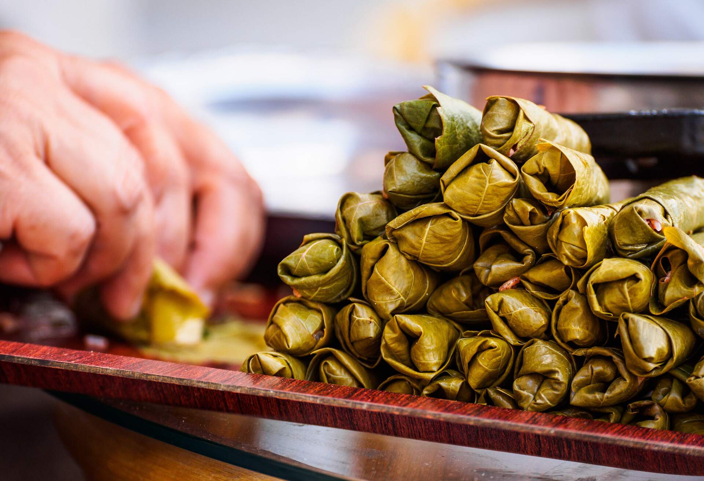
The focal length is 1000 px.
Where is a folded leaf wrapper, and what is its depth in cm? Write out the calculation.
Position in the image: (156, 312)
Edge pixels: (77, 313), (209, 312)
Apparent size = sqrt((209 - 77)**2 + (313 - 312)**2) = 132 px
True size ~ 6.0 cm
Distance = focal length * true size / apparent size = 1000 * 6.0 / 132 = 45.5 cm
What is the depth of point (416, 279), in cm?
30.6
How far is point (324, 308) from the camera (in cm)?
31.1
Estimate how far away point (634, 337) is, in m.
0.28
